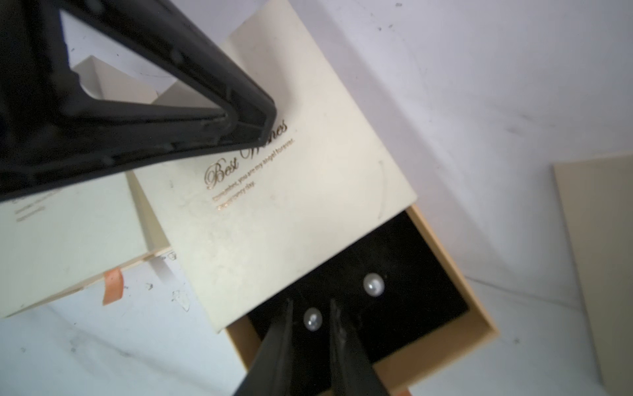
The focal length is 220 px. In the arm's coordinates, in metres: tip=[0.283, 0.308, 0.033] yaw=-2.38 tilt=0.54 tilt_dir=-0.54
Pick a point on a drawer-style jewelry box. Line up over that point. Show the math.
Drawer-style jewelry box: at (301, 191)
Going straight down, the gripper lands at: (313, 312)
Error right in the image ≈ -0.002 m
Error up in the image ≈ 0.050 m
Image right, in the arm's axes = (cos(yaw), sin(yaw)) = (cos(-2.38), sin(-2.38)) = (-0.724, -0.690)
Image up, in the arm's axes = (-sin(yaw), cos(yaw)) = (0.690, -0.724)
Move = error right × image right + error up × image up = -0.002 × (-0.724, -0.690) + 0.050 × (0.690, -0.724) = (0.036, -0.035) m
New position = tip + move = (0.283, 0.308) + (0.036, -0.035) = (0.319, 0.273) m
Distance to move = √(0.036² + (-0.035)²) = 0.050 m
Lined up already (within 0.02 m)? 0.050 ≥ 0.02, so no
